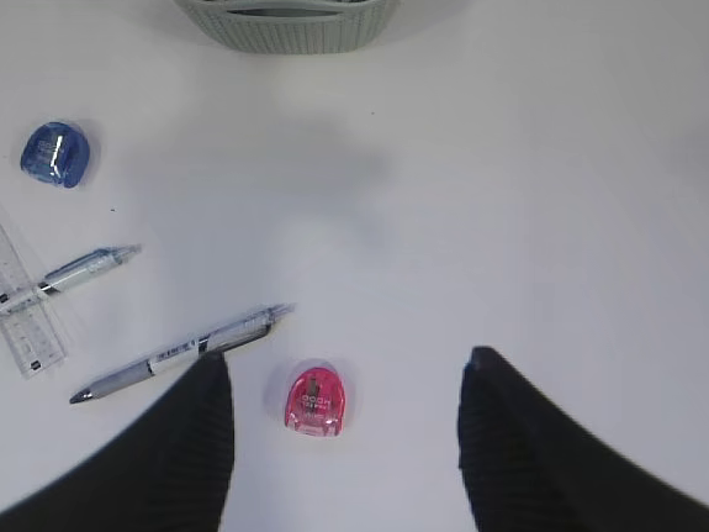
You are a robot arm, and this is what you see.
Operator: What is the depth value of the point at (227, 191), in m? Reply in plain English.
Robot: Close to 0.411 m.
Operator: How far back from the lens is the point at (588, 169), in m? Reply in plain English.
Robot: Around 0.415 m.
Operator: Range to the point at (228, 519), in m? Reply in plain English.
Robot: Its depth is about 0.392 m.
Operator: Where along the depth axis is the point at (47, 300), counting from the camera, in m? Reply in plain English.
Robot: 0.401 m, roughly.
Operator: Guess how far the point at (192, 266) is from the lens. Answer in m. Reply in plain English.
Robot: It's roughly 0.406 m from the lens.
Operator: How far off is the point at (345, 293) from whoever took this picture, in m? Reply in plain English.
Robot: The depth is 0.405 m.
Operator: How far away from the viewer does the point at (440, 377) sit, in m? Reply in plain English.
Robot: About 0.401 m from the camera.
